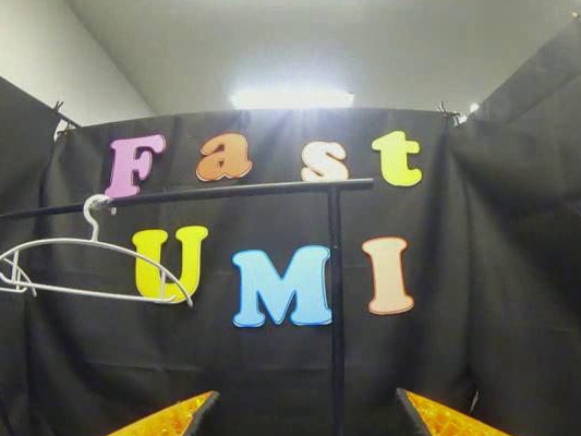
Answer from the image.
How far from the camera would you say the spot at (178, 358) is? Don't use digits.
One thousand sixty millimetres.
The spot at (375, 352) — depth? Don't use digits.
One thousand fifty-eight millimetres.
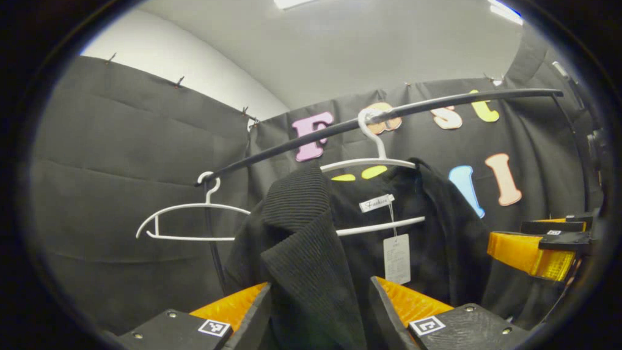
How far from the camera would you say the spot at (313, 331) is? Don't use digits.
One hundred twenty-five millimetres.
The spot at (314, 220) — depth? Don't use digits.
One hundred seventy-seven millimetres.
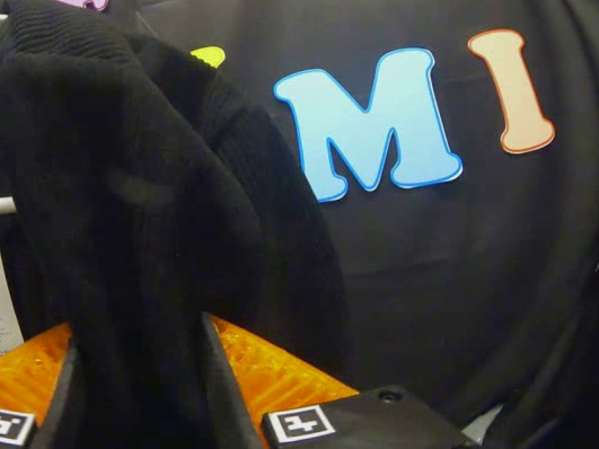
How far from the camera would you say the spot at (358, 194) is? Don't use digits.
Seven hundred seventeen millimetres.
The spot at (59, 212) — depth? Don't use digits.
Ninety-five millimetres.
